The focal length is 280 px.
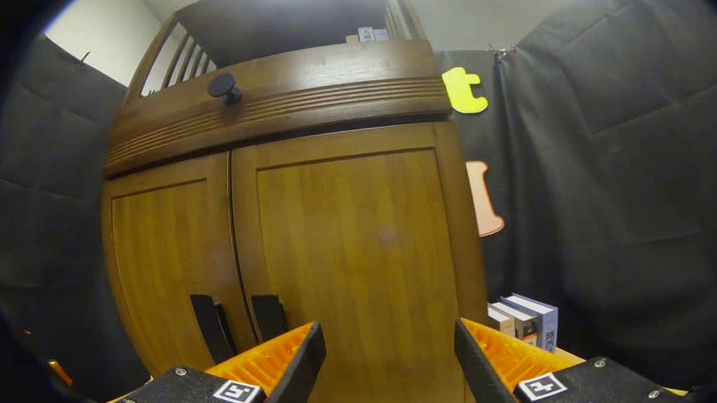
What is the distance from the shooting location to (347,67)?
0.317 m

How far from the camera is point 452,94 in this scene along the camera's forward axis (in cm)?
104.9

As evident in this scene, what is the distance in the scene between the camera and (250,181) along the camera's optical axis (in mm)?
298

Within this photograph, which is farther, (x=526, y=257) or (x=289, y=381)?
(x=526, y=257)

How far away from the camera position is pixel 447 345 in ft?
0.870

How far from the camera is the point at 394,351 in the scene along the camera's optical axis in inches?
10.54

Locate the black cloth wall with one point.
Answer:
(645, 189)

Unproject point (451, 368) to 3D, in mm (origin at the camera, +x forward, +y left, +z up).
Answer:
(262, -109, -236)

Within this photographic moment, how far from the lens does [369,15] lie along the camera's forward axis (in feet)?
1.843

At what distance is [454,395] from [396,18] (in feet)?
2.568

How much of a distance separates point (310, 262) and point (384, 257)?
8.0 centimetres

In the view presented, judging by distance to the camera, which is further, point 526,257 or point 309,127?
point 526,257

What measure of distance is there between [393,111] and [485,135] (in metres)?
0.868

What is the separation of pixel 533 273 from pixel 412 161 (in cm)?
85.9

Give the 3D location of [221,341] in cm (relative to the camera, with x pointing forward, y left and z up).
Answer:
(24.1, 16.1, -17.7)

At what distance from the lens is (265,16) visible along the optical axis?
0.536 m

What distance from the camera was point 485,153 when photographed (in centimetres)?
98.2

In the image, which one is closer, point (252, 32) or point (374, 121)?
point (374, 121)
